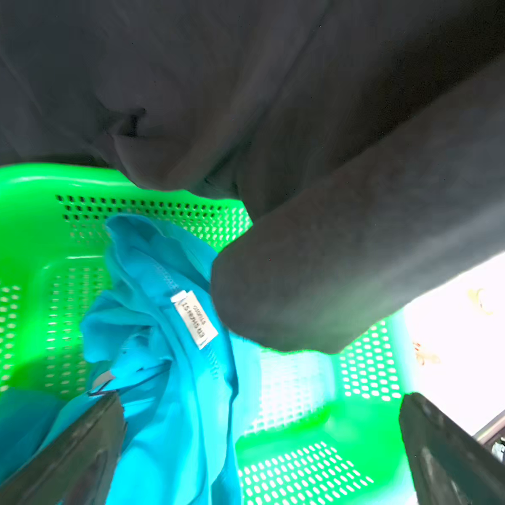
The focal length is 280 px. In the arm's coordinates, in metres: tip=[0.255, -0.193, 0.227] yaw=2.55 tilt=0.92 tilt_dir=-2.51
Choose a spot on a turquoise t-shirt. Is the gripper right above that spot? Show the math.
Turquoise t-shirt: pixel (168, 349)
Spot straight below the gripper: (196, 389)
Offset right in the image ≈ -0.018 m
Offset up in the image ≈ 0.023 m
Image right, in the arm's axes = (cos(yaw), sin(yaw)) = (cos(2.55), sin(2.55)) = (-0.830, 0.558)
Image up, in the arm's axes = (-sin(yaw), cos(yaw)) = (-0.558, -0.830)
Move = offset right × image right + offset up × image up = -0.018 × (-0.830, 0.558) + 0.023 × (-0.558, -0.830) = (0.002, -0.029) m
New position = tip + move = (0.255, -0.193) + (0.002, -0.029) = (0.257, -0.222) m
Length of the move = √(0.002² + (-0.029)²) = 0.029 m
Lined up (within 0.02 m)? 0.029 ≥ 0.02, so no
